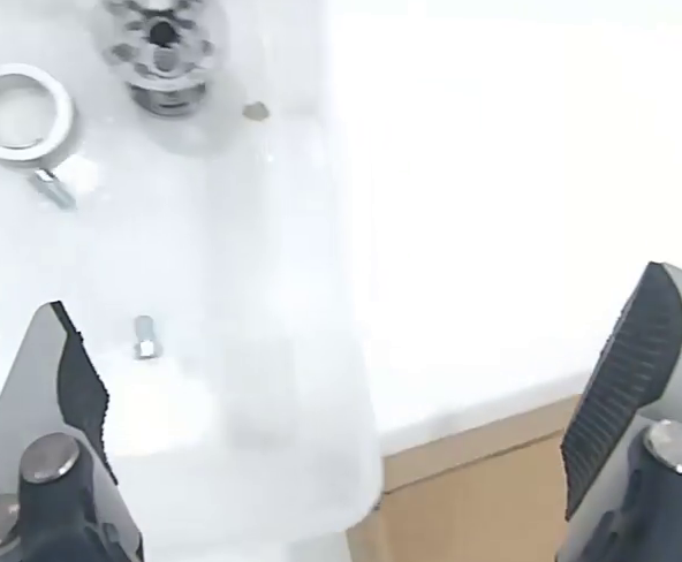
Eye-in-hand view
dist the toothed metal hub near [154, 32] to point [378, 294]	174 millimetres
the toothed metal hub near [154, 32] distance from viewpoint	238 millimetres
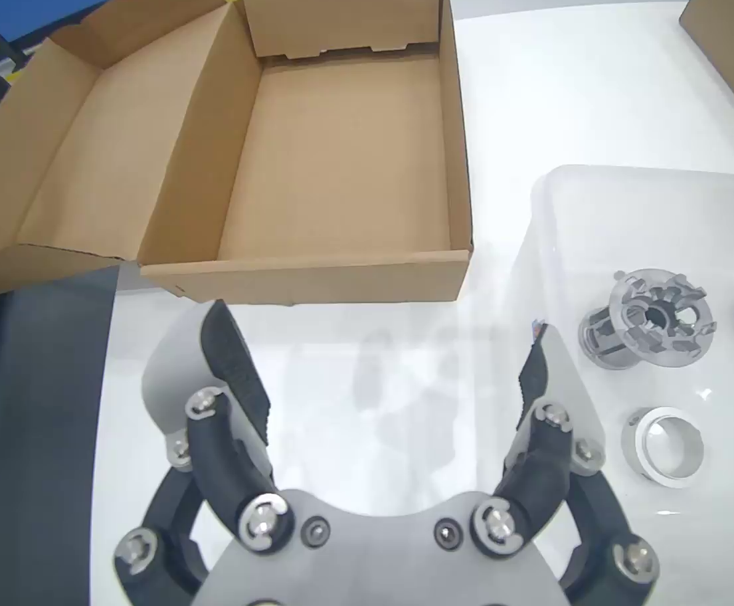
dist point [240, 174] to the slotted hub near [651, 319]	346 millimetres
the slotted hub near [651, 319] distance from viewpoint	167 millimetres
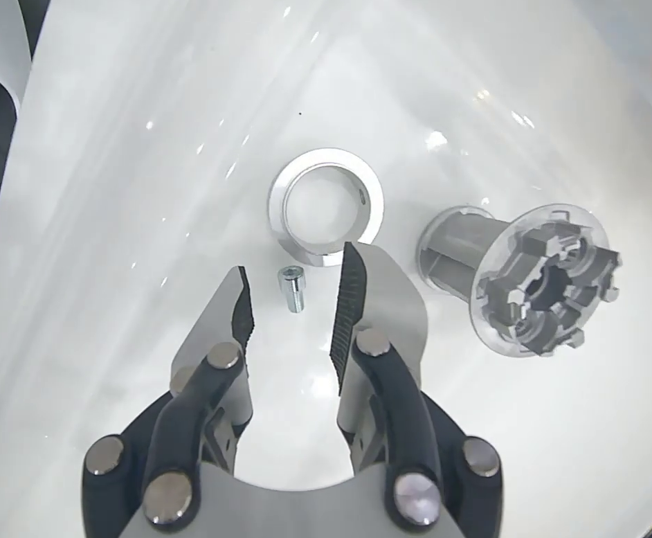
dist the small bolt near [291, 291] to point [59, 307]	108 millimetres
the toothed hub near [525, 287] distance from viewpoint	112 millimetres
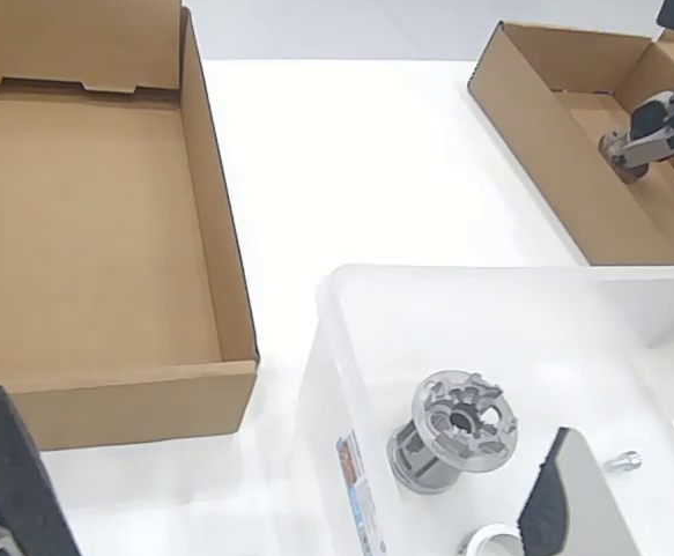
dist point [563, 377] to point [587, 246]	135 millimetres
point [443, 244] distance from viewpoint	461 millimetres
